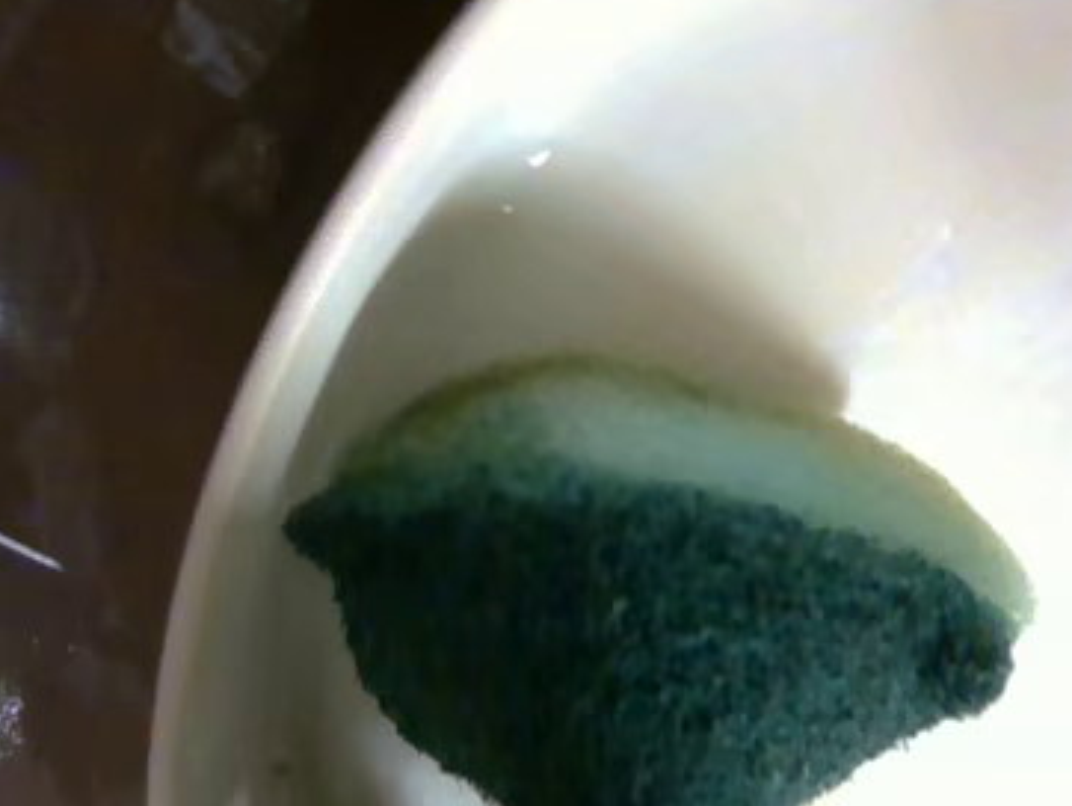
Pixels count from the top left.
**Question:** How wide is the green sponge, for grasping purposes? Report lengths in cm.
**Answer:** 4.5 cm

